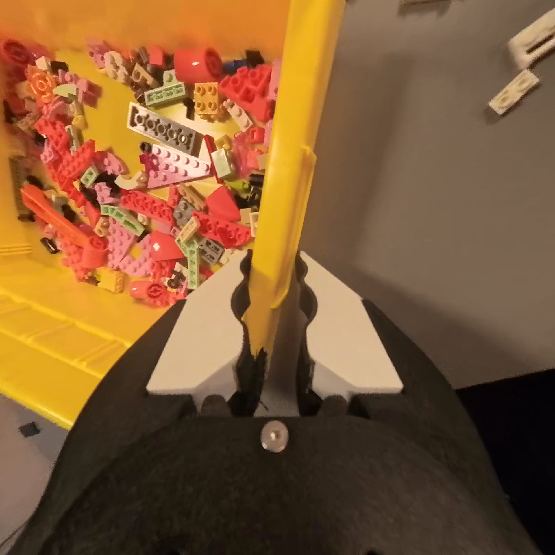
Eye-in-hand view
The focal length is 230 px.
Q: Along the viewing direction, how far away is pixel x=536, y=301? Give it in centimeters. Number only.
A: 13
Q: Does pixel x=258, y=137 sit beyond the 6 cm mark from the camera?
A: yes
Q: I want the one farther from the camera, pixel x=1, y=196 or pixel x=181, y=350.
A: pixel x=1, y=196
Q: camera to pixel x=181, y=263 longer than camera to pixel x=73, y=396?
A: yes
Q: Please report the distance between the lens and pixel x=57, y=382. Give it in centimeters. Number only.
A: 14
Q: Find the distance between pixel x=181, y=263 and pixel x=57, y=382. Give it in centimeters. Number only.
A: 11
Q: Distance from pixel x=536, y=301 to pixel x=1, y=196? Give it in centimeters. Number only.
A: 41
